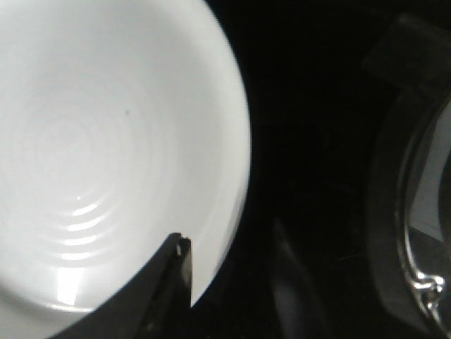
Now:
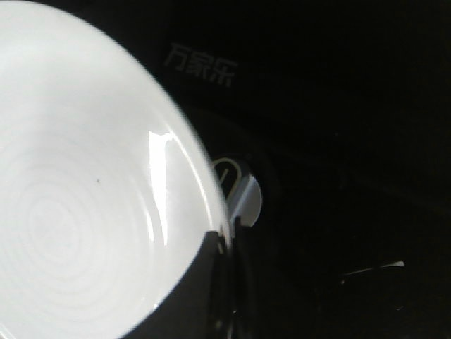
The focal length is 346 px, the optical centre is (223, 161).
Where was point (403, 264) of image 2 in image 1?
out of view
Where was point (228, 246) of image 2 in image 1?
on the gripper
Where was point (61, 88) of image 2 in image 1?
out of view
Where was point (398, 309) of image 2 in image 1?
out of view
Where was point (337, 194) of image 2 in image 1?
out of view
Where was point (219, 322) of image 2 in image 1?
on the gripper
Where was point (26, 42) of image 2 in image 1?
out of view
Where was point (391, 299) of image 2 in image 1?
out of view
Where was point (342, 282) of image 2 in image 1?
out of view
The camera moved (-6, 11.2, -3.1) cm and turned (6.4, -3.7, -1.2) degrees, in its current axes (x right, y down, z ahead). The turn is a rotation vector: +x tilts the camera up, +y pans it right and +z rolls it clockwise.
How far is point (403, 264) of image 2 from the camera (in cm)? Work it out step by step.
Match in image 1: out of view, so can't triangulate
Estimated depth: about 17.4 cm
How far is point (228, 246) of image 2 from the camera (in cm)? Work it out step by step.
Match in image 1: it moves with the camera, so can't triangulate
Estimated depth: about 10.0 cm
